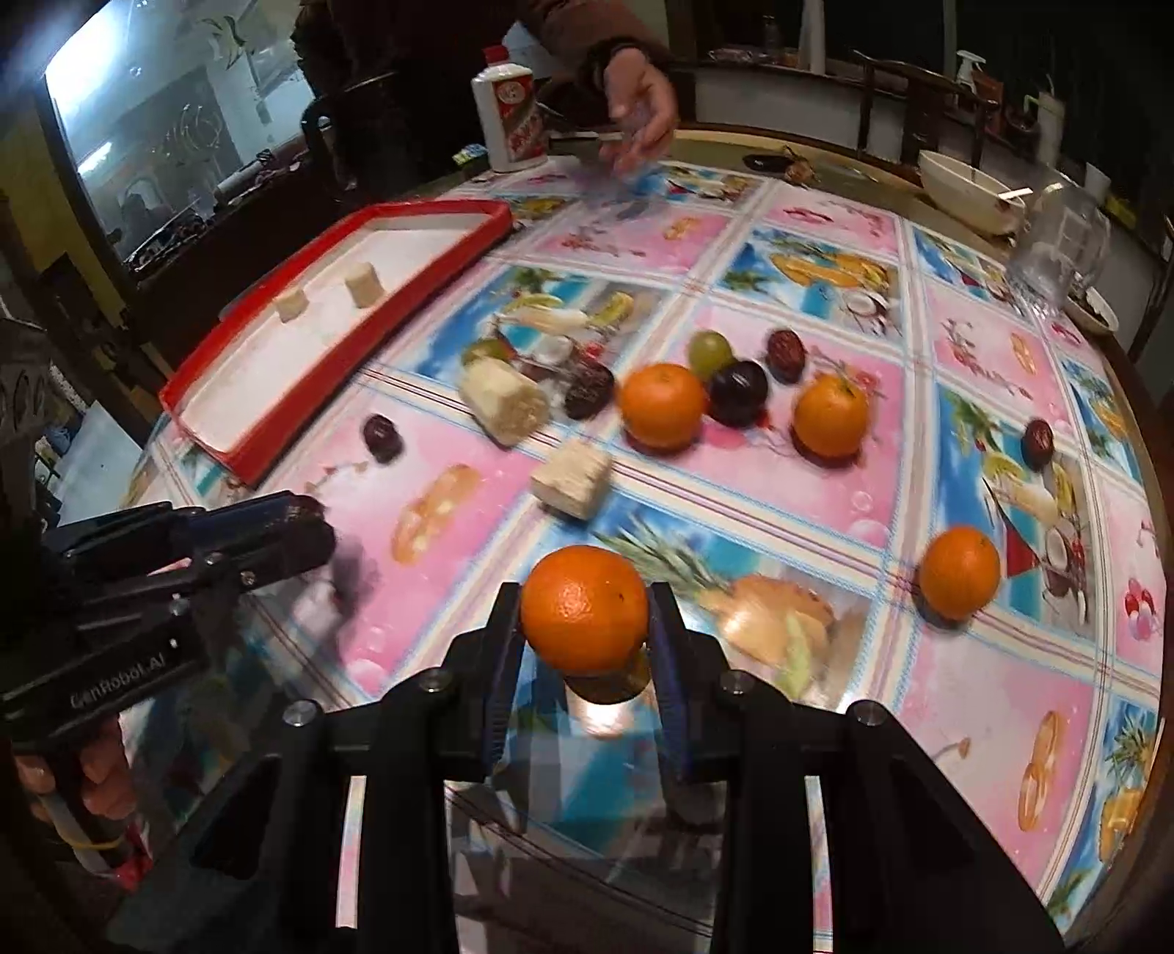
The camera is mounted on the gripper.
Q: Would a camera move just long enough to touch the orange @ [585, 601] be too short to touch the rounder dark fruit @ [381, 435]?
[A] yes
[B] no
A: A
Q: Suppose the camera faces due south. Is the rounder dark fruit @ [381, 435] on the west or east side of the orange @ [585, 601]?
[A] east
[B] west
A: A
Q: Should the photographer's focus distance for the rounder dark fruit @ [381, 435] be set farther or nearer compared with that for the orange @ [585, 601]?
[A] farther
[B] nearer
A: A
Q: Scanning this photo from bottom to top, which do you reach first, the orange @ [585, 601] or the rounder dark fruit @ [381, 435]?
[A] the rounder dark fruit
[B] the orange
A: B
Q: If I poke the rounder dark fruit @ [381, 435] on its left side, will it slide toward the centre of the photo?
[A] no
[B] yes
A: B
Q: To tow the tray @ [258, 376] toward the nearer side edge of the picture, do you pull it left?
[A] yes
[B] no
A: A
